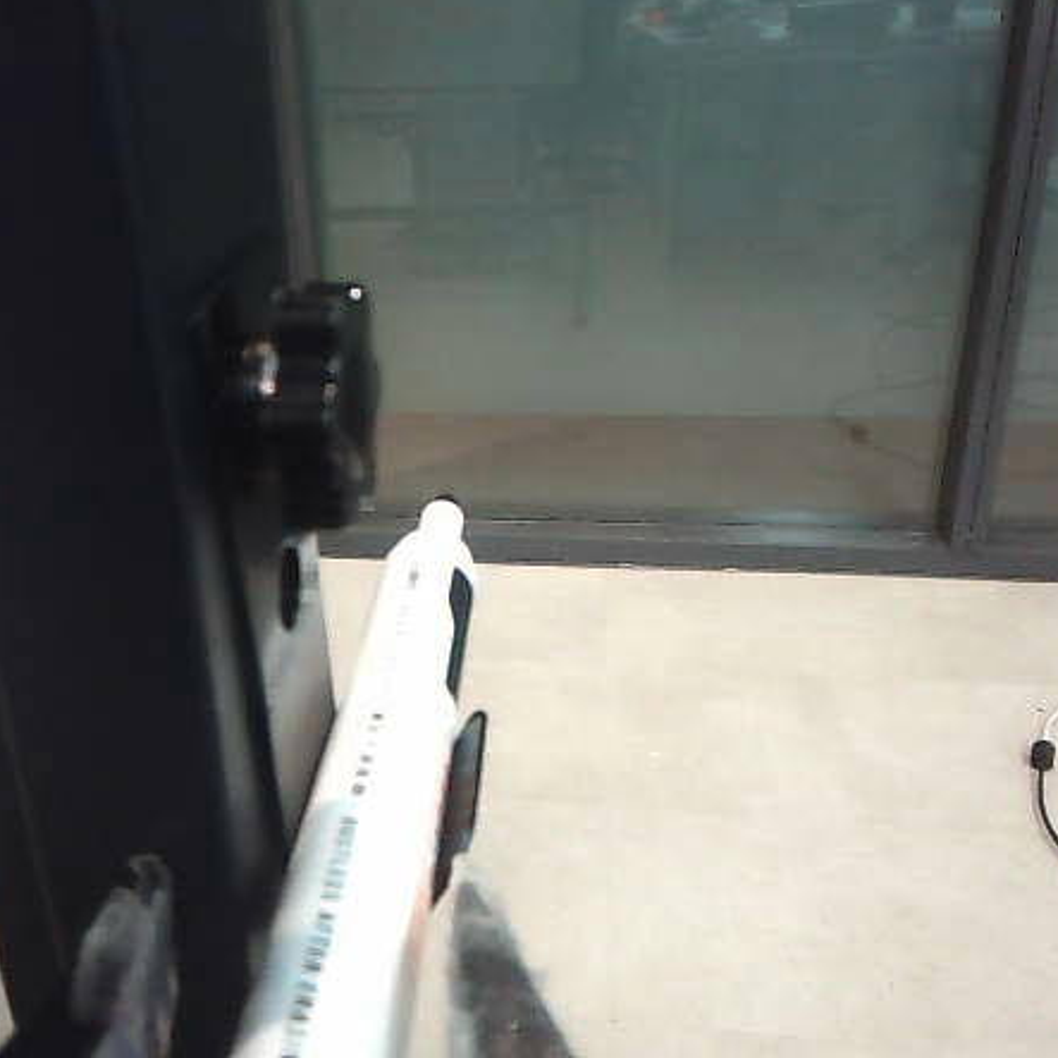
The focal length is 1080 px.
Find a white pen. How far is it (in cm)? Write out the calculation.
Location: (373, 796)
Endpoints: (321, 771), (477, 818)
Size in the image = sqrt((477 - 321)^2 + (818 - 771)^2) = 163 px
Actual size ≈ 1.8 cm
Depth = focal length * actual size / size in the image = 1080 * 1.8 / 163 = 11.9 cm
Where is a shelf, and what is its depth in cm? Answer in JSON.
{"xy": [302, 388], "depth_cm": 9.1}
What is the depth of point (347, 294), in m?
0.10
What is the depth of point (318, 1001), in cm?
8.9
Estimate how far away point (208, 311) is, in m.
0.09
